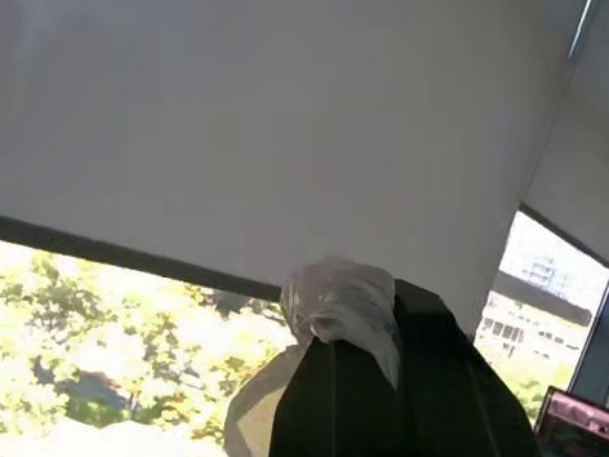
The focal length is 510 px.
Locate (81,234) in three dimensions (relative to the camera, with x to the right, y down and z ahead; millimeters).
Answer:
(-289, 9, 680)

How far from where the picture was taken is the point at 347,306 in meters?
0.08

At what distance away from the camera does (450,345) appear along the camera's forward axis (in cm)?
7.2

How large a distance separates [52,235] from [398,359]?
67.7 centimetres

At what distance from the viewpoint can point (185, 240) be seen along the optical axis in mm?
766

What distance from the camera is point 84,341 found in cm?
79.4

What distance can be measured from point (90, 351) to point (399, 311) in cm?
82.4

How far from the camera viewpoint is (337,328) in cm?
7.5

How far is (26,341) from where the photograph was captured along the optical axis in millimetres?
753

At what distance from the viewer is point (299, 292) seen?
0.09 metres

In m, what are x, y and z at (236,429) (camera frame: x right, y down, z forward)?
(-0.017, 0.050, 0.124)

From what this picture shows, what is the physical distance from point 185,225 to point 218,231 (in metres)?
0.06

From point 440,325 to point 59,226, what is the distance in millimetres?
670

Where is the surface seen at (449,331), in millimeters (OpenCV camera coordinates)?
(22, 15, 74)

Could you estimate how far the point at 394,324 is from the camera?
7.6 centimetres

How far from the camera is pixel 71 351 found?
78.8 cm
